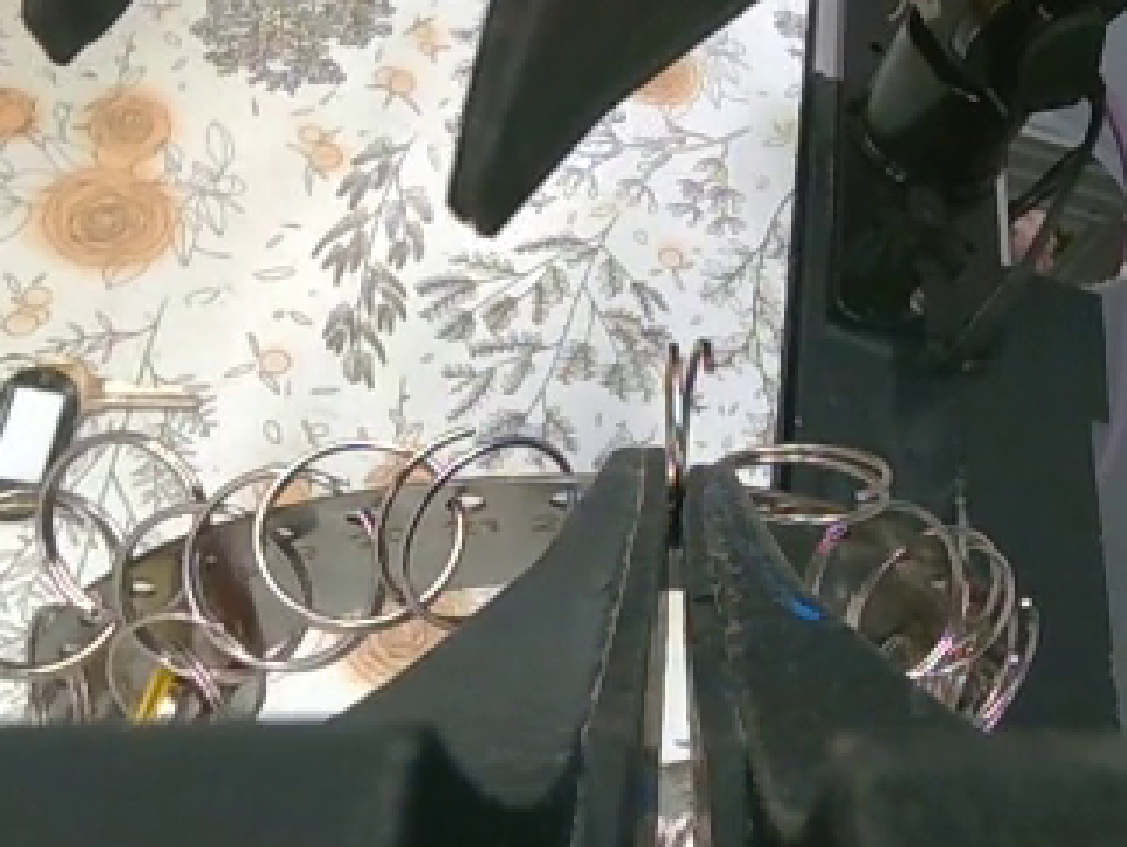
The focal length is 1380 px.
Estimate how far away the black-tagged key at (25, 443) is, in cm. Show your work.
Physical size ≈ 3.8 cm
Endpoints: (11, 487), (51, 368)
Size in pixels = √((51 - 11)² + (487 - 368)²) = 126 px
Depth = focal length · physical size / size in pixels = 1380 · 3.8 / 126 = 41.6 cm
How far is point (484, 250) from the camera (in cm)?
48.7
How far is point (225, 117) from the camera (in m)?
0.49
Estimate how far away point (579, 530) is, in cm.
11.9
